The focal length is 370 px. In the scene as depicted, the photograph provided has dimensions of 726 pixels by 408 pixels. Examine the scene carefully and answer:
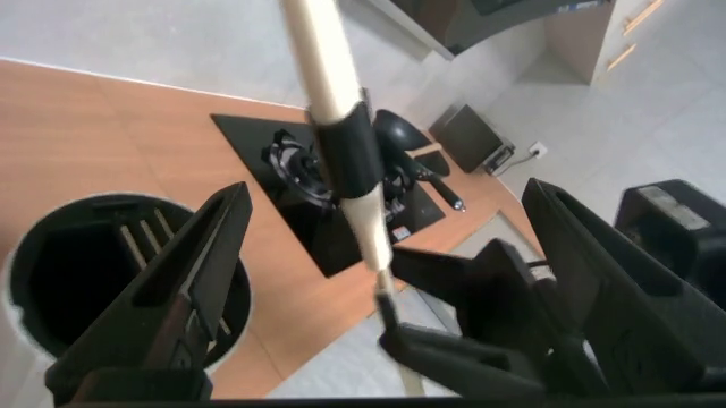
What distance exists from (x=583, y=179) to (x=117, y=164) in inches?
77.21

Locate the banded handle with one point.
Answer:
[340,125]

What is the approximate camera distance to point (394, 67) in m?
1.090

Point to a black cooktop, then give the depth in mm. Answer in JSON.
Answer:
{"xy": [285, 147], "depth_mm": 729}

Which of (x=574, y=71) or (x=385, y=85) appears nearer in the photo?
(x=385, y=85)

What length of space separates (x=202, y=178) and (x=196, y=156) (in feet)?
0.156

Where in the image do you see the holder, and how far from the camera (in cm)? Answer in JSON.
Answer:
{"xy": [68, 261], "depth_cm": 22.2}

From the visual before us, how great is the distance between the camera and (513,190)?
1939 mm

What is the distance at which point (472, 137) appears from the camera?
1627 mm

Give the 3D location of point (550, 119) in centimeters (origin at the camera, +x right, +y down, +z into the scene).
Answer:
(96.1, -45.5, 187.6)

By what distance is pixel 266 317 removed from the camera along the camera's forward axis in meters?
0.494

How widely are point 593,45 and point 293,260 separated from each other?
1375 mm

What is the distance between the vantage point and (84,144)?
19.05 inches

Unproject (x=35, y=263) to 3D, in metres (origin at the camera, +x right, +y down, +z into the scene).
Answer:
(-0.182, 0.030, 0.205)

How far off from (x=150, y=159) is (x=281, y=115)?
38.5 centimetres

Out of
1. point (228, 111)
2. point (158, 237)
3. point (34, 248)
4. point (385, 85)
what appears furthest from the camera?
point (385, 85)

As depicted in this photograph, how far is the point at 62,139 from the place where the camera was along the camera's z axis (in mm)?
469

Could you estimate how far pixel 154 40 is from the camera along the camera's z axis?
23.46 inches

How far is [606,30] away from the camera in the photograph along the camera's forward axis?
1143 mm

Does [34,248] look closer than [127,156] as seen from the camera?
Yes
